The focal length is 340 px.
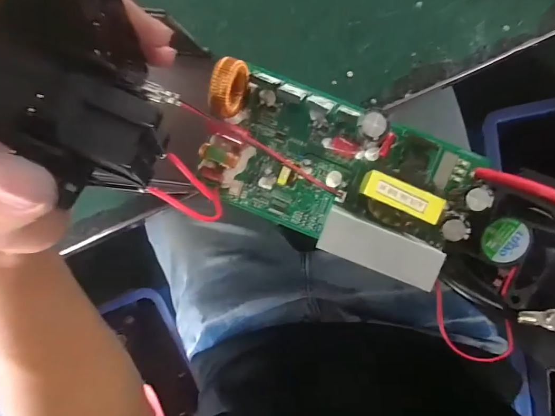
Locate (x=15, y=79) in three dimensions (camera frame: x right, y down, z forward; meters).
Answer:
(-0.081, -0.040, 0.121)

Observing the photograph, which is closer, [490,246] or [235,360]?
[490,246]

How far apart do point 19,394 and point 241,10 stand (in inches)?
11.33

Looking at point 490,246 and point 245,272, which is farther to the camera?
point 245,272

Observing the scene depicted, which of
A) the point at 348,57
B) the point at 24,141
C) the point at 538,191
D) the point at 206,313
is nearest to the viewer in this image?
the point at 24,141

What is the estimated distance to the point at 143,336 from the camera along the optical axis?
0.899 metres

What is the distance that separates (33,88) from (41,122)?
0.013m

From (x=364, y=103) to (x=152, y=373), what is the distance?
906 millimetres

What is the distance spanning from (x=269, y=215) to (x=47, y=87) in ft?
0.474

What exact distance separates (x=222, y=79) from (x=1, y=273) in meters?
0.151

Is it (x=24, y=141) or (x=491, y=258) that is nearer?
(x=24, y=141)

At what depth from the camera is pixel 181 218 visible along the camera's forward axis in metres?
0.522

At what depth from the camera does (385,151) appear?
219 millimetres

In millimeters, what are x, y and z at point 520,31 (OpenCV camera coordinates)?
(158, -115, 202)

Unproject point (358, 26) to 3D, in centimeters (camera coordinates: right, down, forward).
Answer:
(5.6, -12.2, 22.6)

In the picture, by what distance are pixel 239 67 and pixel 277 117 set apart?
0.137 feet

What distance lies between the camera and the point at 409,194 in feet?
0.592

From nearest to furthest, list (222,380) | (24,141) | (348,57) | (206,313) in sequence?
(24,141) → (348,57) → (222,380) → (206,313)

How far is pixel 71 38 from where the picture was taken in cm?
13.0

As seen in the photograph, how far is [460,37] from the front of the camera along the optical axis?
21.3cm

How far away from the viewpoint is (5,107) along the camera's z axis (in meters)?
0.122

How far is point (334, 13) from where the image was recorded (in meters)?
0.229

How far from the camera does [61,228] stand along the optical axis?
184 mm
